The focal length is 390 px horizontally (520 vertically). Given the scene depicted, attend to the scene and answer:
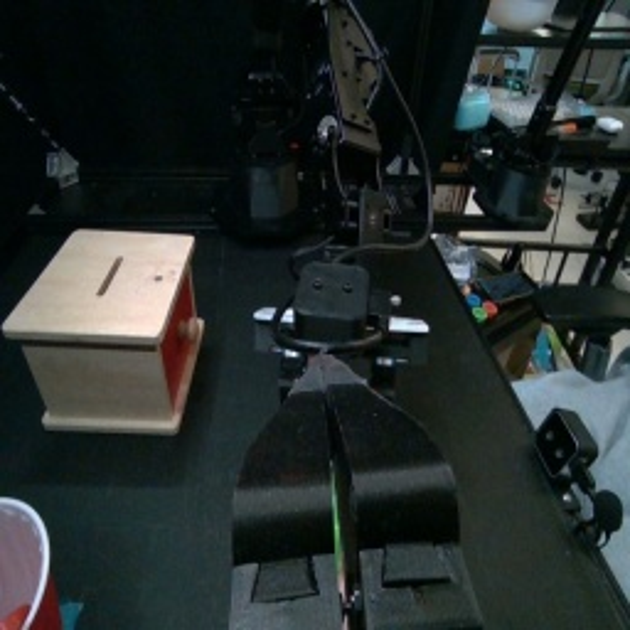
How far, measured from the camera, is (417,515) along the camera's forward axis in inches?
2.85

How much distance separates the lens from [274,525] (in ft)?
0.231

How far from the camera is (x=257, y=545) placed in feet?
0.230

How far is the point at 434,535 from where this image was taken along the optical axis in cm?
7.2
